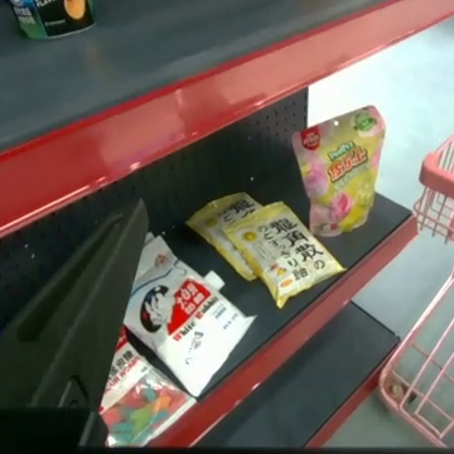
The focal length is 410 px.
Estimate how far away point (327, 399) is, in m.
0.899
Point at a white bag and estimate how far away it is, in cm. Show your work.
Pixel: (184, 320)
Endpoints: (149, 346), (204, 282)
Apparent span = √((204 − 149)² + (346 − 282)²) = 84 px
Physical span ≈ 11.5 cm
Depth = focal length × physical span ÷ apparent span = 410 × 11.5 ÷ 84 = 56.1 cm
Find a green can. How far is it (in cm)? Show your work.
Pixel: (49, 18)
Endpoints: (18, 19), (93, 19)
Apparent span = 93 − 18 = 75 px
Physical span ≈ 5.9 cm
Depth = focal length × physical span ÷ apparent span = 410 × 5.9 ÷ 75 = 32.3 cm
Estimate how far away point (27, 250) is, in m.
0.579
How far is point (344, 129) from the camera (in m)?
0.650
